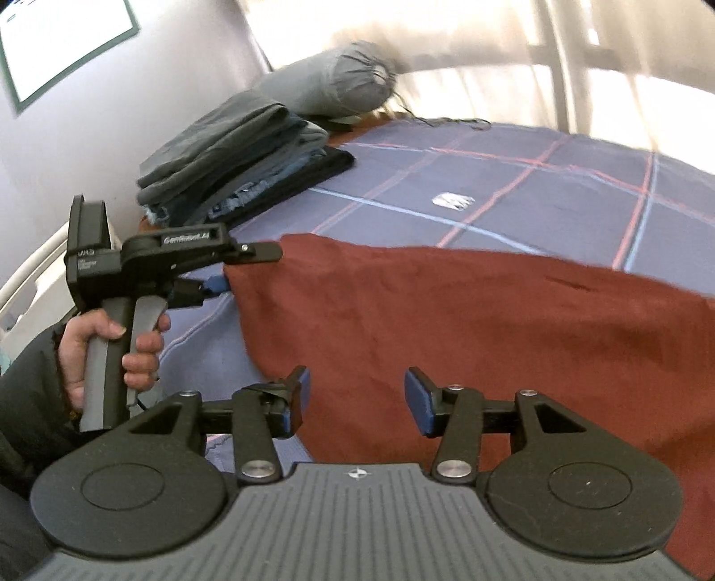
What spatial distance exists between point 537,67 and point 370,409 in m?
0.571

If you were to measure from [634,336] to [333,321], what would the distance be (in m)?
0.202

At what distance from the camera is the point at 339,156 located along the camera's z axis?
49.3cm

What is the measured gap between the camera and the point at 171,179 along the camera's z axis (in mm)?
378

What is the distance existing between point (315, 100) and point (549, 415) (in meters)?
0.740

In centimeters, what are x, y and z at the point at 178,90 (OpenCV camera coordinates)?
(-58.6, -65.1, 78.8)

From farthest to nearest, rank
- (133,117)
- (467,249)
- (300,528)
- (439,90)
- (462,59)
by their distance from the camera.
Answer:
1. (133,117)
2. (439,90)
3. (462,59)
4. (467,249)
5. (300,528)

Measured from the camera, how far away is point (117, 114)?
2.279ft

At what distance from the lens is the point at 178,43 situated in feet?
2.334

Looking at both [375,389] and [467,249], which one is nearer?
[375,389]

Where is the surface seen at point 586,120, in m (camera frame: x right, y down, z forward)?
(0.374, -0.288, 0.396)

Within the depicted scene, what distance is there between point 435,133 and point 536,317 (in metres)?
0.461

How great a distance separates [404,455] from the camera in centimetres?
15.2

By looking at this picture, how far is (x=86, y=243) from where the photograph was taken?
0.612 ft

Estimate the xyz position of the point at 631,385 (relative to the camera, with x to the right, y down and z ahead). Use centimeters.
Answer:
(14.0, 4.8, 12.3)

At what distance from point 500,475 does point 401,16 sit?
747 millimetres

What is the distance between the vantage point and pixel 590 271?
192mm

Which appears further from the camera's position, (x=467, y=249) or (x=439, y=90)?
(x=439, y=90)

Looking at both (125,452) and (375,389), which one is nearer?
(125,452)

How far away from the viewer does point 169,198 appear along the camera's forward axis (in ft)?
1.308

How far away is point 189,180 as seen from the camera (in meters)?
0.397

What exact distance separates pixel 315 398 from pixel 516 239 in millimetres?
200

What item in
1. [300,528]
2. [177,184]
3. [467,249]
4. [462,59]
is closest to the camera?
[300,528]
